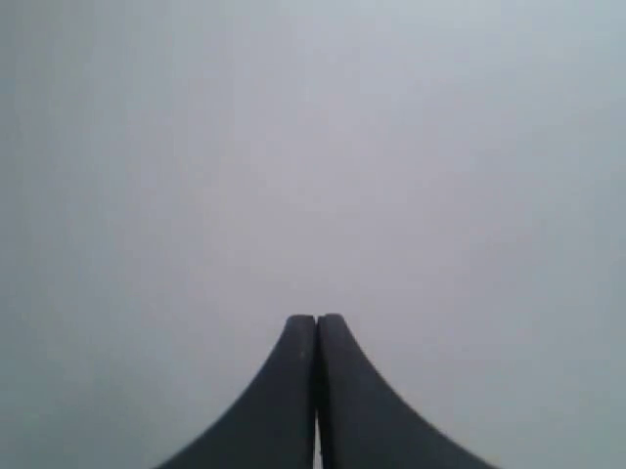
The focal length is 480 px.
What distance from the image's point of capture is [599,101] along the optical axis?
0.392m

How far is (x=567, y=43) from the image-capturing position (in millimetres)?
396

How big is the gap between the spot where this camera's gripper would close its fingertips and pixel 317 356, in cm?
2.5

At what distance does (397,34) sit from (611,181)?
8.20 inches

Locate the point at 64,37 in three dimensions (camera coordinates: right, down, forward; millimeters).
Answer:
(-207, -149, 407)

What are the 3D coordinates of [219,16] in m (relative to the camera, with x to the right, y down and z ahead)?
(-0.077, -0.166, 0.405)

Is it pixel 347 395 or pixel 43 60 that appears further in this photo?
pixel 43 60

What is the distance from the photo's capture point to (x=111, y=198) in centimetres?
39.7

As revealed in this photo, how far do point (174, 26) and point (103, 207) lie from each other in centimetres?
16.2

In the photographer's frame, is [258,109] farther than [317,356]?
Yes

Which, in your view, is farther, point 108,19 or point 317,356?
point 108,19

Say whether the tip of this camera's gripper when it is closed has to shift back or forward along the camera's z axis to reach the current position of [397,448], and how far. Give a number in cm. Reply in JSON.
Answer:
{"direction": "back", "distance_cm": 5.6}

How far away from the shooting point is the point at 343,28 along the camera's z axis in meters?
0.402

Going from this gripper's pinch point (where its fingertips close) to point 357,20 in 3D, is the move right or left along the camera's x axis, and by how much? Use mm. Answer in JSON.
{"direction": "right", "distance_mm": 37}

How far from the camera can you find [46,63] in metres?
0.407

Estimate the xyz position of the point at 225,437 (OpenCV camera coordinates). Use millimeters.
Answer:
(-12, 31, 68)

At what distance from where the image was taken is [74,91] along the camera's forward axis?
1.328 feet

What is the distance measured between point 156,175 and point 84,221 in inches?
2.72

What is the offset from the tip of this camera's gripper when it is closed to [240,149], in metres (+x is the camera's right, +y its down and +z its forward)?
(-0.060, -0.088, 0.277)

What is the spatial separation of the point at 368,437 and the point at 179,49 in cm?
39.5

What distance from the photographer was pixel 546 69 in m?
0.395

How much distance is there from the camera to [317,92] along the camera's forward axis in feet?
1.307

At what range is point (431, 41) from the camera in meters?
0.399

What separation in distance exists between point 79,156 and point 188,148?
0.090m

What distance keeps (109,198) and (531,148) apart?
1.137ft
